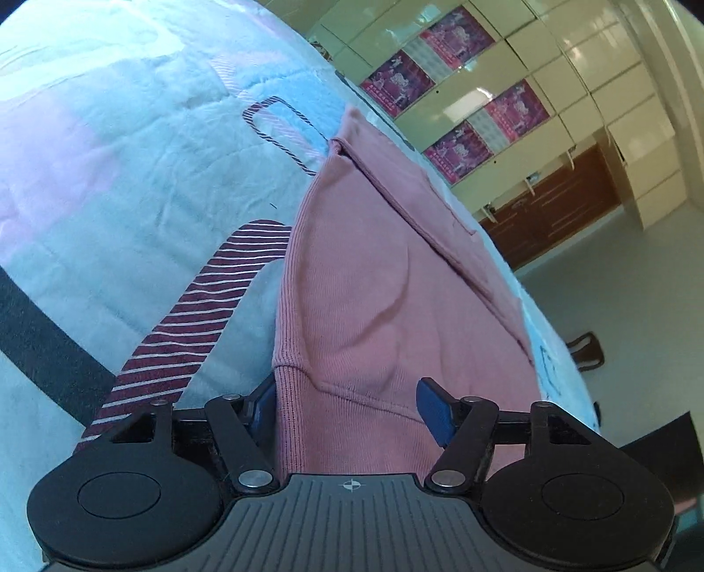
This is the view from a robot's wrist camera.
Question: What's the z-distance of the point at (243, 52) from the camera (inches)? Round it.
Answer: 10 in

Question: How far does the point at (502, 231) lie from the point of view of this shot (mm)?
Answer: 3272 mm

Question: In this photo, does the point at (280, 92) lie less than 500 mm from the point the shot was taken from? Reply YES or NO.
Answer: YES

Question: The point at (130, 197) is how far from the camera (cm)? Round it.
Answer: 11 cm

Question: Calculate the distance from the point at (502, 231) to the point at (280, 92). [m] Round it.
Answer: 3.51 m

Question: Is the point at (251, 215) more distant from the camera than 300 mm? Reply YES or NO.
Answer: NO

